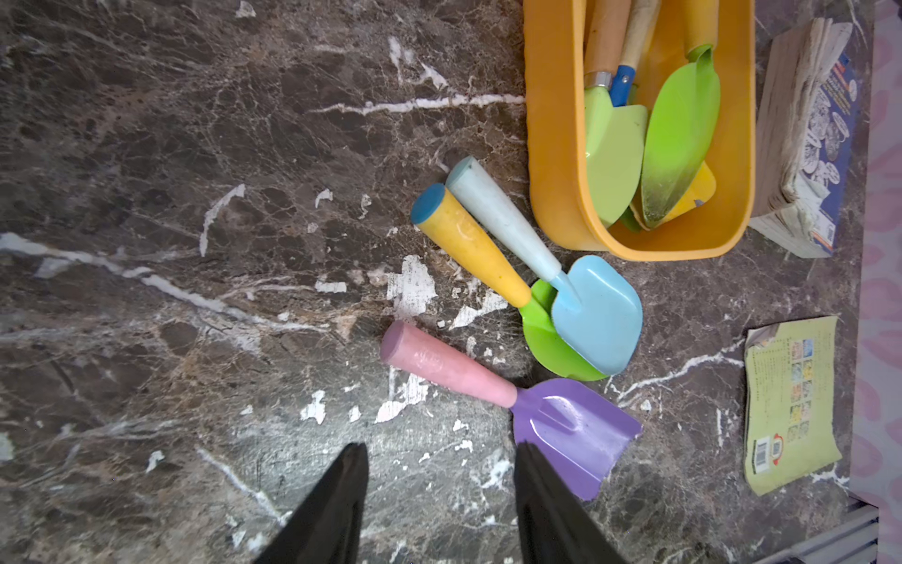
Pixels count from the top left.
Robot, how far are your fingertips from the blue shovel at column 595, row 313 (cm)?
approximately 19.9 cm
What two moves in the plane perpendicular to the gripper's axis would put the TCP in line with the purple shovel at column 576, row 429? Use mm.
right 101 mm / down 110 mm
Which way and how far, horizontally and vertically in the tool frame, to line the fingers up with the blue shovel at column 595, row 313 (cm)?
right 12.3 cm / down 4.6 cm
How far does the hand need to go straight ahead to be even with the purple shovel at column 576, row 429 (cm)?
approximately 10.1 cm
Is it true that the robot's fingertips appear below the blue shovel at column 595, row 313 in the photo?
yes
